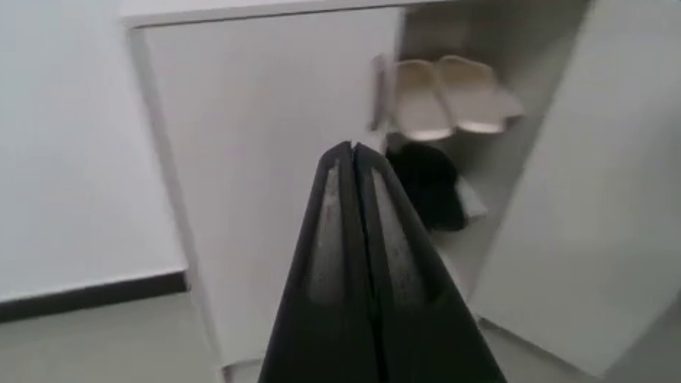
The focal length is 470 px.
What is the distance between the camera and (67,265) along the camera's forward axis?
0.979 metres

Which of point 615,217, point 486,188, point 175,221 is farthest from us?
point 486,188

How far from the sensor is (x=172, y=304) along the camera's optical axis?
3.615ft

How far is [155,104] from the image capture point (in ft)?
1.445

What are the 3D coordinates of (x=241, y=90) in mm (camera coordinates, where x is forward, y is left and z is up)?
(461, 98, 100)

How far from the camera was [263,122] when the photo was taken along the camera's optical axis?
496mm

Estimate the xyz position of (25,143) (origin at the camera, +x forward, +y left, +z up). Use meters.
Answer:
(0.760, 0.530, 0.080)

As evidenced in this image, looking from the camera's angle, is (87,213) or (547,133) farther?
(87,213)

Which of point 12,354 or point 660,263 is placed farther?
point 12,354

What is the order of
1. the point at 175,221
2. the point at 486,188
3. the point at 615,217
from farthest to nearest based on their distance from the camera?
the point at 486,188 → the point at 615,217 → the point at 175,221

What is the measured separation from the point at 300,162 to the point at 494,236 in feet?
1.464

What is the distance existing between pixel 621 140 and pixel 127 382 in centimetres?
99.6

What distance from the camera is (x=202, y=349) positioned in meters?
1.034

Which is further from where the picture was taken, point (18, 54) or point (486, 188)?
point (486, 188)

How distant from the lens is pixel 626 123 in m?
0.598

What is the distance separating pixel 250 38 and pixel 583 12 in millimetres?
402

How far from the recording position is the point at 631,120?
23.31 inches

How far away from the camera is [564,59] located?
617 millimetres

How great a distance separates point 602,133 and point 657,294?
0.277 metres

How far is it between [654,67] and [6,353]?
127.0cm

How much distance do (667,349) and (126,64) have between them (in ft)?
4.326

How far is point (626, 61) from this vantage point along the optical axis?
554mm

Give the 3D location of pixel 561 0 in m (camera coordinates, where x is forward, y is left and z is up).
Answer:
(0.600, -0.278, 0.240)
